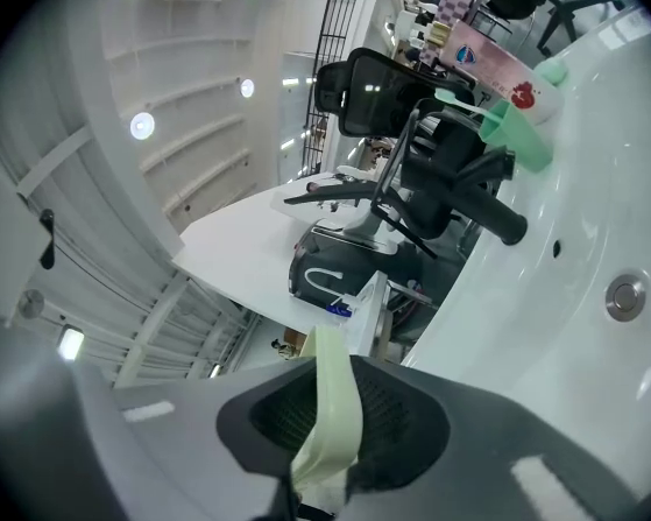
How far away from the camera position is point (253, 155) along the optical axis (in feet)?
17.945

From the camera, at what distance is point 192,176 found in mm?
4103

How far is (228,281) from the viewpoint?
5.363 ft

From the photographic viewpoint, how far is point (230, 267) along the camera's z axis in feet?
5.735

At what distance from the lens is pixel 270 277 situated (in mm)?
1715

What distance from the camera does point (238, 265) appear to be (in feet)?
5.853
